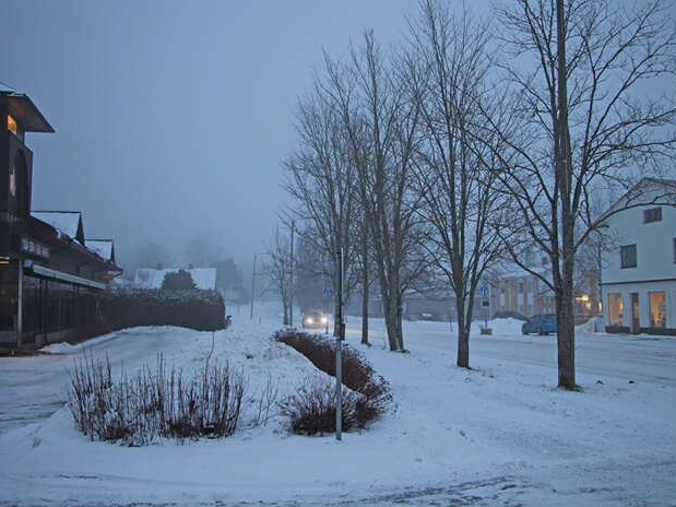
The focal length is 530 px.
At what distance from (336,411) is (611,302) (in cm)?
3776

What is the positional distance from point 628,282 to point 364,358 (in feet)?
101

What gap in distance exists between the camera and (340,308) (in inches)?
270

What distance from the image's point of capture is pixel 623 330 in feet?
121

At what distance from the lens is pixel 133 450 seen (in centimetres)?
621

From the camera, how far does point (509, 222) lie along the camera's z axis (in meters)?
15.1

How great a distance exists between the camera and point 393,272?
20.2 metres

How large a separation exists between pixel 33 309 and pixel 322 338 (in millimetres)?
13098

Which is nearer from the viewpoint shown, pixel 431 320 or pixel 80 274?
pixel 80 274

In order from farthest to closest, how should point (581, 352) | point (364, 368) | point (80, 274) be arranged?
point (80, 274), point (581, 352), point (364, 368)

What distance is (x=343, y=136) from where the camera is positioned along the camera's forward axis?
22830mm

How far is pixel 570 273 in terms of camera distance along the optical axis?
11.4 meters

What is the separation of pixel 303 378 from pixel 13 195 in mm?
16690

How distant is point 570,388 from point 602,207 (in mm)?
37596

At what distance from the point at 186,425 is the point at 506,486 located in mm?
3912

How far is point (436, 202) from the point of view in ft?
51.3

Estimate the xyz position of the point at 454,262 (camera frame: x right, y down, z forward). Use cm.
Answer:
(338, 27, 1518)

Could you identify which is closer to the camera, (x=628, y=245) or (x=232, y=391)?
(x=232, y=391)

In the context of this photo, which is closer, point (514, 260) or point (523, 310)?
point (514, 260)

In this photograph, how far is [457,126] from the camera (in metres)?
12.5

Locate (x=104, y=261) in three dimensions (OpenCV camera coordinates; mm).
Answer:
(-15181, 529, 34849)

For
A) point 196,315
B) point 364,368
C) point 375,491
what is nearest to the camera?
point 375,491

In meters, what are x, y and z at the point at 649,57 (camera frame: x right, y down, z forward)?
(6.57, -4.14, 10.97)
